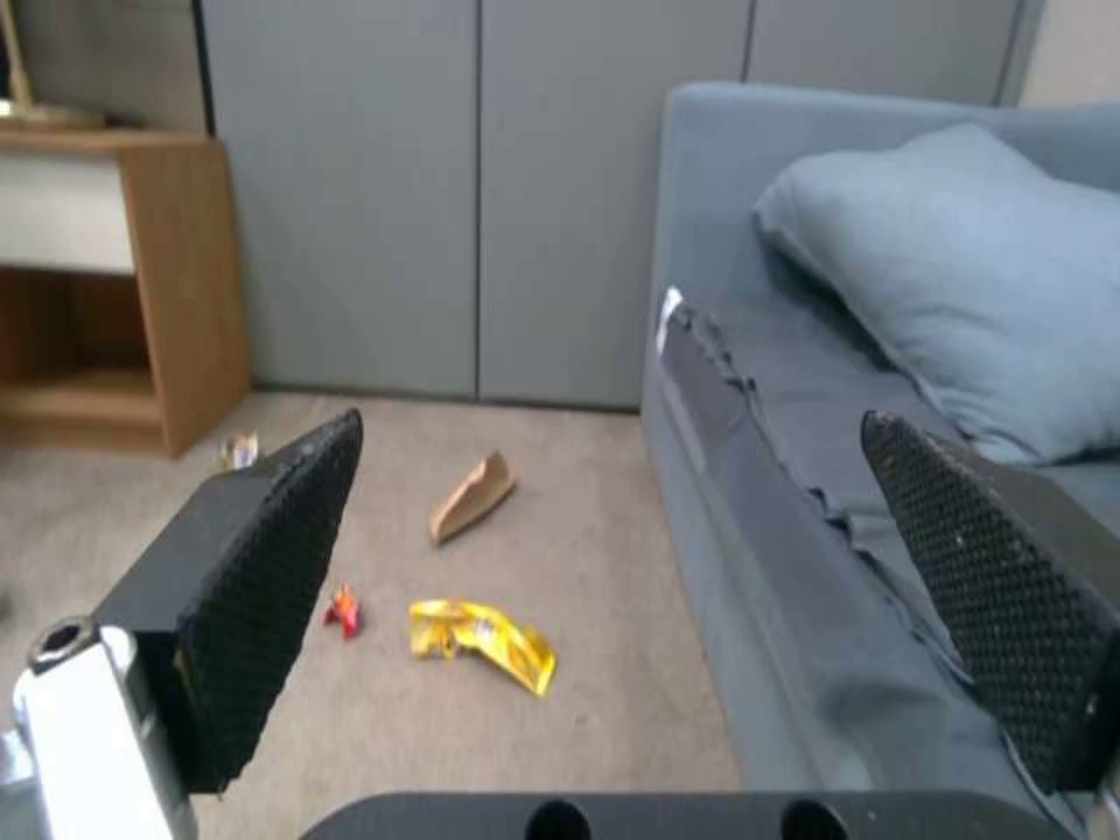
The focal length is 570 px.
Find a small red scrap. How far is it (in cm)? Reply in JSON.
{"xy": [342, 611], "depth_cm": 76.1}
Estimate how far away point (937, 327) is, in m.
0.64
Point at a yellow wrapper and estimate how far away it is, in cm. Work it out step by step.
Position in the image: (482, 637)
Edges: (410, 616), (556, 666)
Apparent size = √((556 - 410)² + (666 - 616)²) = 154 px
Physical size ≈ 19.3 cm
Depth = focal length × physical size / apparent size = 570 × 19.3 / 154 = 71.4 cm
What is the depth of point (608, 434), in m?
1.30
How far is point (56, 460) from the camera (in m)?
1.04
